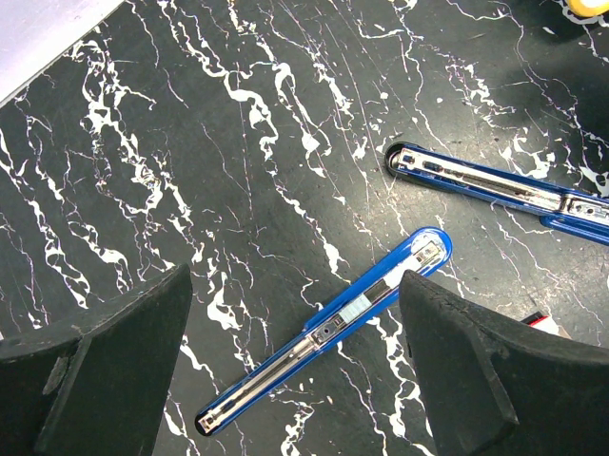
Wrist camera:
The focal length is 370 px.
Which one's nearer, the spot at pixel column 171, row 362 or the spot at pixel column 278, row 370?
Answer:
Going with the spot at pixel column 171, row 362.
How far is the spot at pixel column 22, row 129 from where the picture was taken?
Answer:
The depth is 43.3 cm.
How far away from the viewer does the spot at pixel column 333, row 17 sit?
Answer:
I'd say 35.3 cm.
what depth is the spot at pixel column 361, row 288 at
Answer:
The spot at pixel column 361, row 288 sits about 33.0 cm away.
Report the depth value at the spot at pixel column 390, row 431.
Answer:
It's roughly 33.4 cm from the lens.
